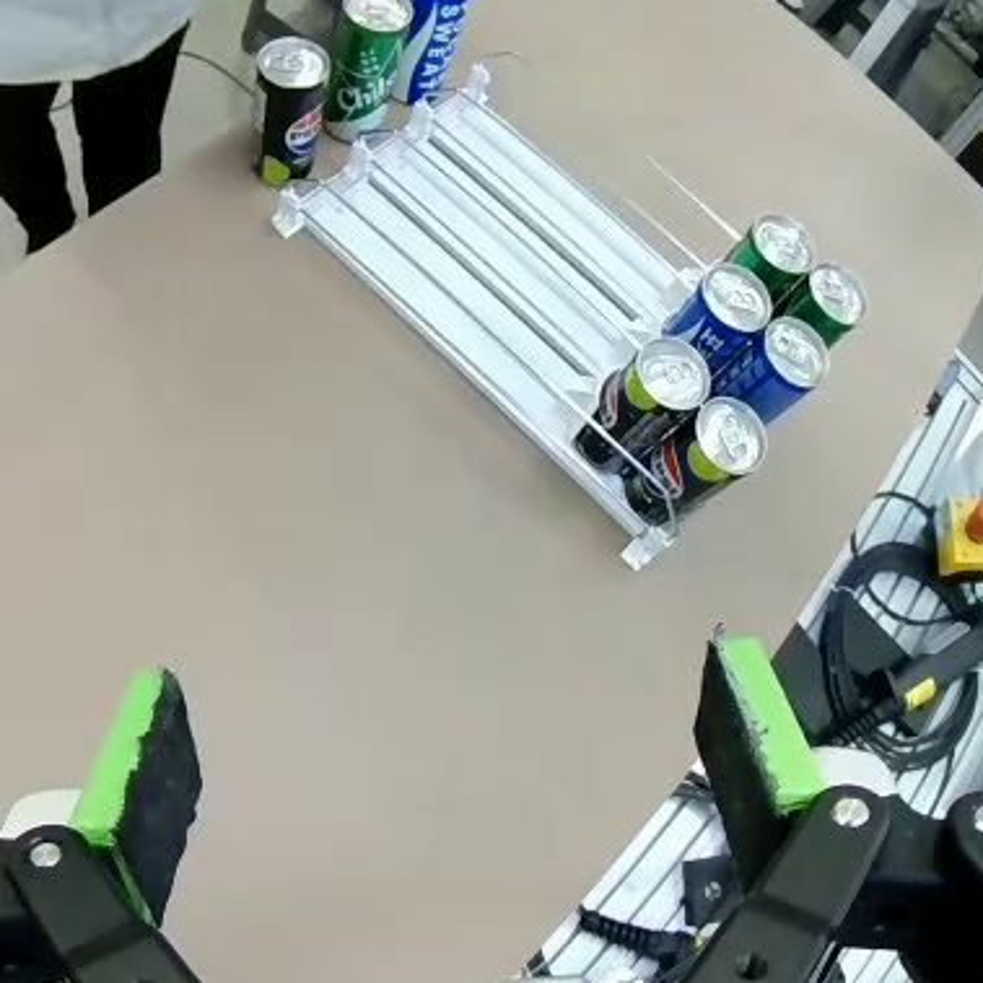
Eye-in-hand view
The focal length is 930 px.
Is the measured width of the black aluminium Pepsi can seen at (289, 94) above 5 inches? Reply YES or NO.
NO.
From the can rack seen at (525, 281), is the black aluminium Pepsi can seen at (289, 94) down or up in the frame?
Up.
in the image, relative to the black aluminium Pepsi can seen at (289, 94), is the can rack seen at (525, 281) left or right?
Right.
